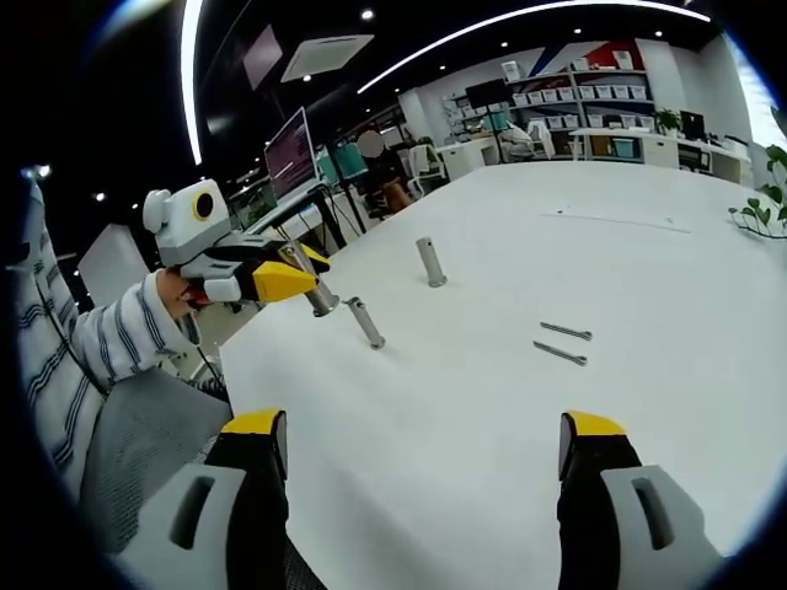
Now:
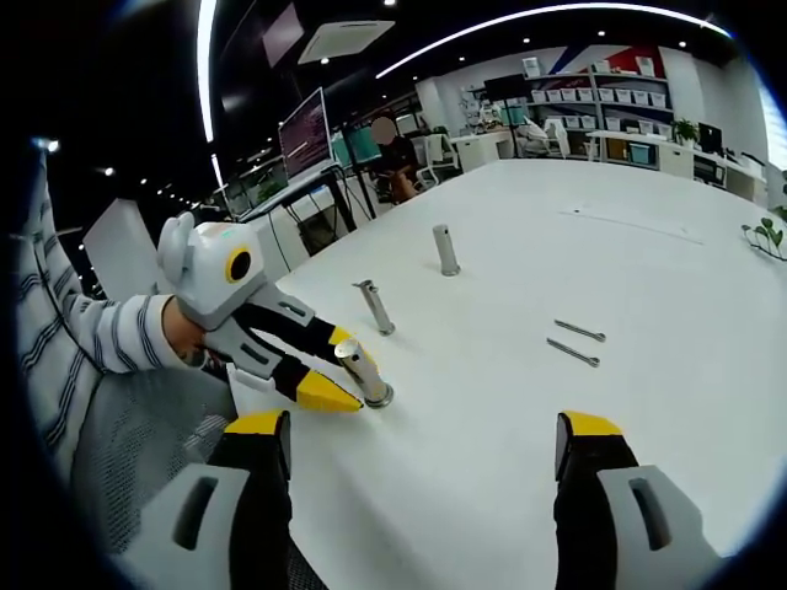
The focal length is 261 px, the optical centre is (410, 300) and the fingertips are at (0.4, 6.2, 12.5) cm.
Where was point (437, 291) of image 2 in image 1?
[425, 303]
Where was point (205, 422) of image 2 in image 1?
[209, 443]
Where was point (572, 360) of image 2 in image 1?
[559, 361]
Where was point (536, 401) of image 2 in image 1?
[526, 404]
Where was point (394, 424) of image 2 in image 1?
[391, 433]
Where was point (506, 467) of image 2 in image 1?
[500, 471]
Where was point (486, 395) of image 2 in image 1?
[477, 401]
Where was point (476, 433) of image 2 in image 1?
[470, 438]
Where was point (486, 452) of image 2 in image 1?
[480, 457]
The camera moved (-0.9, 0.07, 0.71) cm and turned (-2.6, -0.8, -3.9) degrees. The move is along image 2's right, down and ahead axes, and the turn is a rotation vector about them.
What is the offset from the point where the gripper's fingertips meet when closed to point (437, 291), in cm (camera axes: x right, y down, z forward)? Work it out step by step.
Match in image 1: (425, 303)
Lens distortion: small
Corrected for the turn = (425, 303) rotated by (2.6, 0.8, 3.9) degrees = (429, 292)
Disparity in x = 429 - 437 = -8 px, too small to triangulate
Depth ≈ 31.5 cm
Right of the camera = (x - centre x) * depth / focal length = (437 - 410) * 31.5 / 261 = 3.3 cm
Down from the camera = (y - centre y) * depth / focal length = (291 - 300) * 31.5 / 261 = -1.1 cm
Offset = (right, down, depth) - fingertips = (3.3, -1.1, 31.5) - (0.4, 6.2, 12.5) = (2.9, -7.3, 19.0) cm
If I closed now, would that point be between the fingertips? no
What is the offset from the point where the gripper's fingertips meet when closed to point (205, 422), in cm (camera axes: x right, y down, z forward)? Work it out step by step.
Match in image 1: (209, 443)
Lens distortion: too large to triangulate
Depth ≈ 20.6 cm
Right of the camera ≈ -23.7 cm
Down from the camera ≈ 14.1 cm
Offset = (right, down, depth) - fingertips = (-23.7, 14.1, 20.6) - (0.4, 6.2, 12.5) = (-24.1, 7.9, 8.1) cm
If I closed now, would that point be between the fingertips? no
